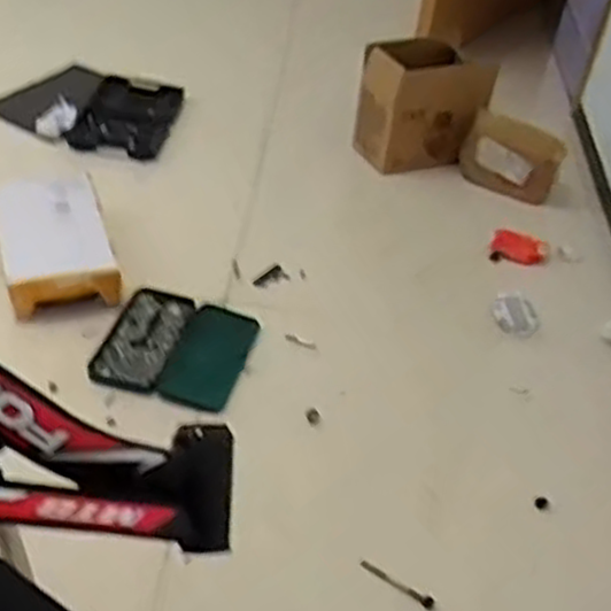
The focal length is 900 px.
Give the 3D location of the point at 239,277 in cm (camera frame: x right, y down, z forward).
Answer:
(-12.7, -5.3, 173.0)

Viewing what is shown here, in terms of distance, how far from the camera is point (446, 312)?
1741mm

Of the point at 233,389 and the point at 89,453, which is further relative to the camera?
the point at 233,389

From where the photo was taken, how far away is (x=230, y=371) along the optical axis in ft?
4.94

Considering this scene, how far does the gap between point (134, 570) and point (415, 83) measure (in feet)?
3.84

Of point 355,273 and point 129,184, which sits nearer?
point 355,273

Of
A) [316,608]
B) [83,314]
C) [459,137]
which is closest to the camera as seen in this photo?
[316,608]

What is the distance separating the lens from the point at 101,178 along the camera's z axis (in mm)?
2014

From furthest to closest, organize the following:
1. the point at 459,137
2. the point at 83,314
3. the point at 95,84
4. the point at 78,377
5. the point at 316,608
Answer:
the point at 95,84
the point at 459,137
the point at 83,314
the point at 78,377
the point at 316,608

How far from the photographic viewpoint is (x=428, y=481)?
54.84 inches

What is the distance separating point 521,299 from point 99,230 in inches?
30.71

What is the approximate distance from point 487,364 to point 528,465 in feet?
0.78

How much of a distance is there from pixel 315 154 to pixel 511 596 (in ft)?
3.65

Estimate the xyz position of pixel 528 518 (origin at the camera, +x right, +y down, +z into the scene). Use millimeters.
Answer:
(325, 312, 1333)

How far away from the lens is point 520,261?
1826 mm

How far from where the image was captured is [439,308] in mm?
1749

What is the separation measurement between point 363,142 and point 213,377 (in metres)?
0.86

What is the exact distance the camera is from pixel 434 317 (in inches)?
68.22

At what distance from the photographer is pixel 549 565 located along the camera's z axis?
4.151 feet

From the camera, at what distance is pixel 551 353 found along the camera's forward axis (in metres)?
1.65

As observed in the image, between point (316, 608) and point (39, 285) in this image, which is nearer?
point (316, 608)

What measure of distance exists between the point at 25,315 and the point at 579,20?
5.478ft

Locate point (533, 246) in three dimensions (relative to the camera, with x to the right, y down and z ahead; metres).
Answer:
(0.452, -0.116, 1.841)
